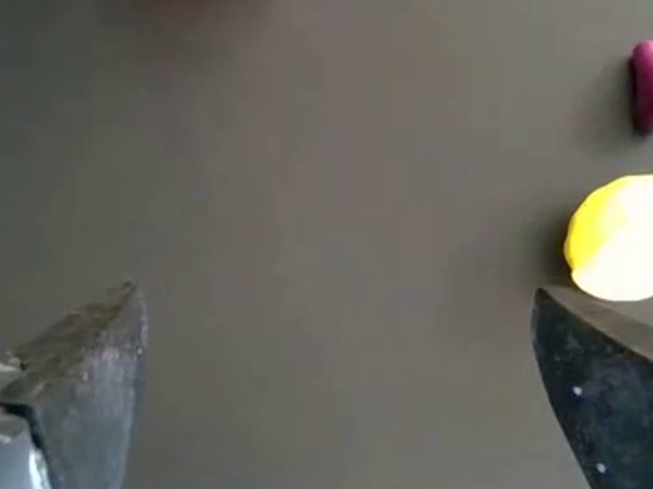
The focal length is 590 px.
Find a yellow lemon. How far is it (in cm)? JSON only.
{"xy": [632, 239], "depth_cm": 25.5}
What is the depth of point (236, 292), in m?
0.26
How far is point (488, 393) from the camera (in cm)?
25.9
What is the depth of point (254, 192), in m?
0.28
